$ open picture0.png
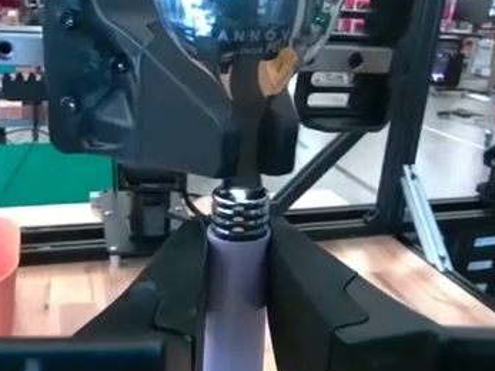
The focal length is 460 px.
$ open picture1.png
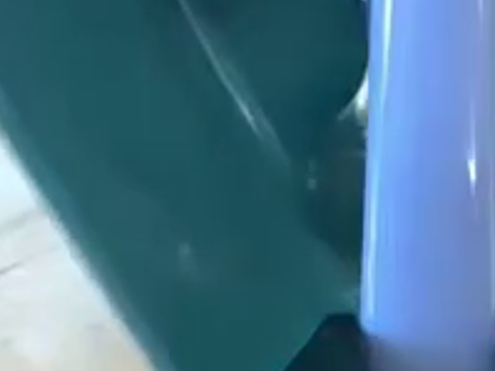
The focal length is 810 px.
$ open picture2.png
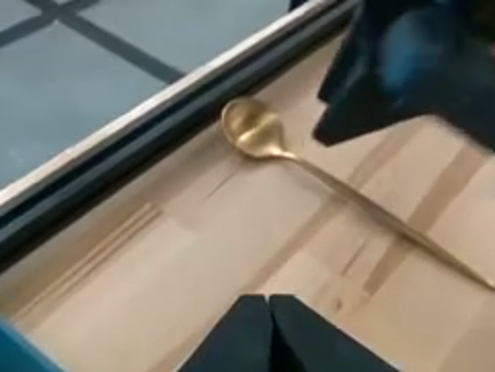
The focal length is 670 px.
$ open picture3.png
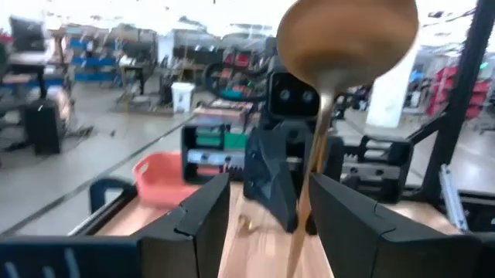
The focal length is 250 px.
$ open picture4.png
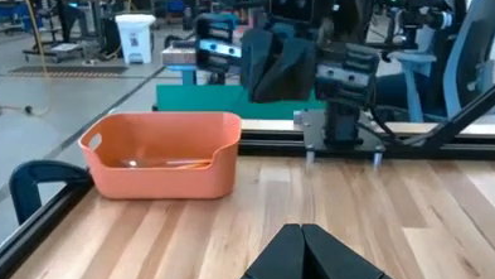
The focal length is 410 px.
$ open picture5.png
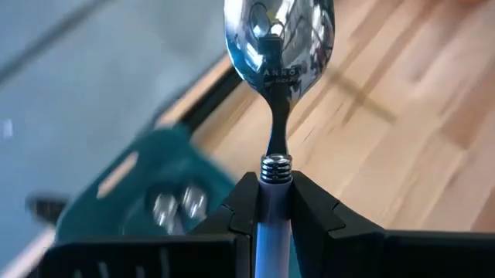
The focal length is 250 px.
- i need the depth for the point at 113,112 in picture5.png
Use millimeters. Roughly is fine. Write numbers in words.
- one thousand two hundred ninety-one millimetres
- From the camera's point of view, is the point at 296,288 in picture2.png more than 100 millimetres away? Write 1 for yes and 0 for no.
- 1
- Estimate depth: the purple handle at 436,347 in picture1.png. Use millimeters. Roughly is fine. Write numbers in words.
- eighty-eight millimetres
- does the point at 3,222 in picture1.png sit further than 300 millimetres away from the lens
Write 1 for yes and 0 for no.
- 0
